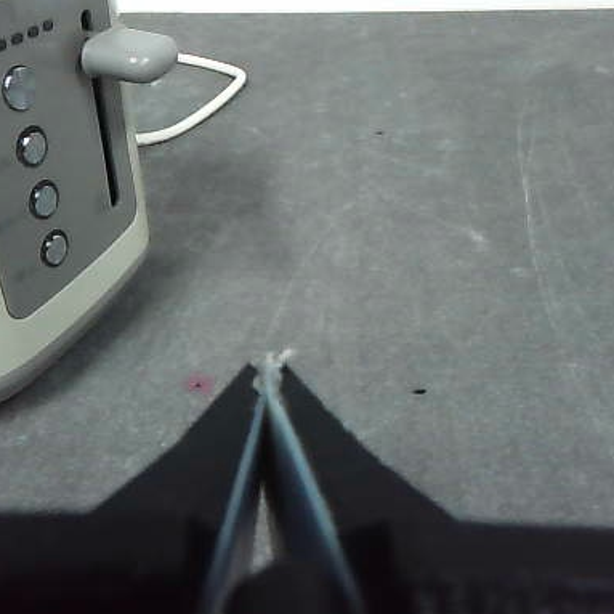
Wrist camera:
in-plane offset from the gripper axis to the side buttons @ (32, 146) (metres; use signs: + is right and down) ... -0.083, -0.013
